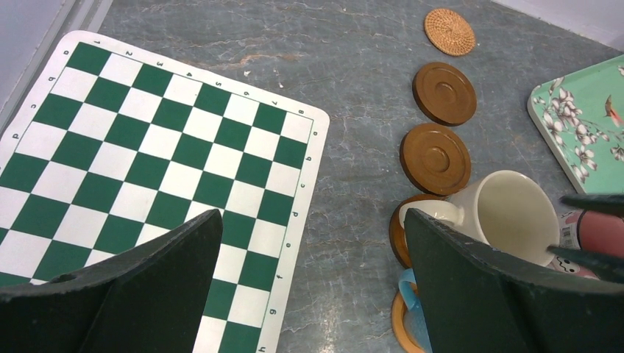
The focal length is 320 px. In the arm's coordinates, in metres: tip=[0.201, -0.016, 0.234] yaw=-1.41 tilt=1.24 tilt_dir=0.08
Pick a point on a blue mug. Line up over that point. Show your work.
Blue mug: pixel (414, 323)
Going straight down, the gripper lands at: (263, 261)
Gap right in the picture ≈ 0.157 m
Gap up in the picture ≈ -0.063 m
Picture right, in the arm's axes = (cos(yaw), sin(yaw)) = (cos(-1.41), sin(-1.41)) = (0.160, -0.987)
Picture up, in the arm's axes = (-sin(yaw), cos(yaw)) = (0.987, 0.160)
Move = gap right * picture right + gap up * picture up = 0.157 * (0.160, -0.987) + (-0.063) * (0.987, 0.160) = (-0.037, -0.165) m
Target = tip + move = (0.201, -0.016) + (-0.037, -0.165) = (0.164, -0.181) m
Length of the move = sqrt((-0.037)^2 + (-0.165)^2) = 0.169 m
Lined up already (within 0.02 m)? 0.169 >= 0.02, so no
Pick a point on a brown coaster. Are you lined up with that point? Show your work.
Brown coaster: pixel (443, 90)
Going straight down, the gripper lands at: (263, 261)
Gap right in the picture ≈ 0.264 m
Gap up in the picture ≈ 0.269 m
Picture right, in the arm's axes = (cos(yaw), sin(yaw)) = (cos(-1.41), sin(-1.41)) = (0.160, -0.987)
Picture up, in the arm's axes = (-sin(yaw), cos(yaw)) = (0.987, 0.160)
Move = gap right * picture right + gap up * picture up = 0.264 * (0.160, -0.987) + 0.269 * (0.987, 0.160) = (0.308, -0.218) m
Target = tip + move = (0.201, -0.016) + (0.308, -0.218) = (0.509, -0.234) m
Length of the move = sqrt(0.308^2 + (-0.218)^2) = 0.377 m
Lined up (within 0.02 m)? 0.377 >= 0.02, so no
